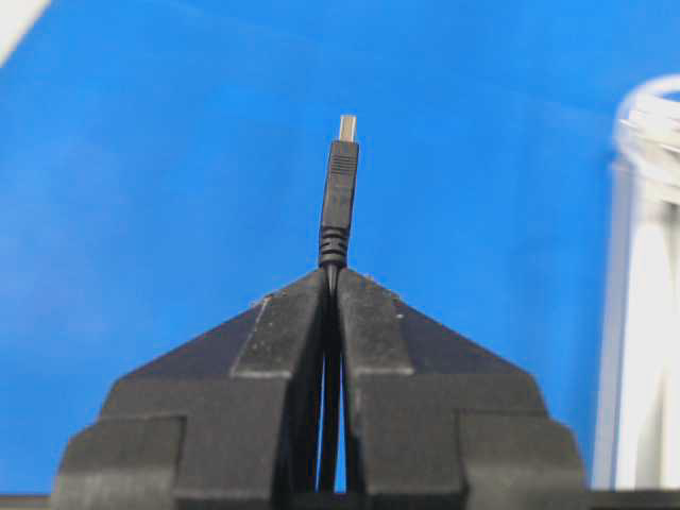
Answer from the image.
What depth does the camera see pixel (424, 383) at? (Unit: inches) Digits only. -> 3.5
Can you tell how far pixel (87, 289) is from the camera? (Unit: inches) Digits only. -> 10.9
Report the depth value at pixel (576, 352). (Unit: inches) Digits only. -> 10.6
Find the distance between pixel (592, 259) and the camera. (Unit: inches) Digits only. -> 11.5
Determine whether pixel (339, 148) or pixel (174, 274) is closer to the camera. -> pixel (339, 148)
